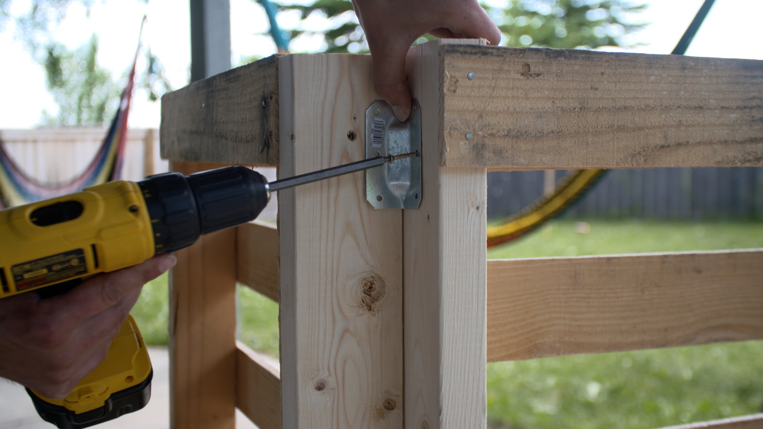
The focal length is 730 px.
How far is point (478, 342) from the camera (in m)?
0.680
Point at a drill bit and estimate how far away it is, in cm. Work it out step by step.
Position in the image: (335, 172)
Edges: (268, 187), (417, 152)
Apparent size = √((417 - 268)² + (187 - 152)²) = 153 px
True size ≈ 14.0 cm
Distance from the camera = focal length × true size / apparent size = 730 × 14.0 / 153 = 66.8 cm
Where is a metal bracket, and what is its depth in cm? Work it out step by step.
Position in the image: (393, 143)
Edges: (388, 104), (396, 207)
Apparent size = √((396 - 388)² + (207 - 104)²) = 103 px
True size ≈ 9.9 cm
Distance from the camera = focal length × true size / apparent size = 730 × 9.9 / 103 = 70.2 cm
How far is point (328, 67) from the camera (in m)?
0.679
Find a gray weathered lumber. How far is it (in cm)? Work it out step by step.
Position in the image: (224, 116)
Edges: (162, 140), (277, 98)
Apparent size = √((277 - 162)² + (140 - 98)²) = 122 px
True size ≈ 13.8 cm
Distance from the camera = focal length × true size / apparent size = 730 × 13.8 / 122 = 82.6 cm
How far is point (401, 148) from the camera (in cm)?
69.7
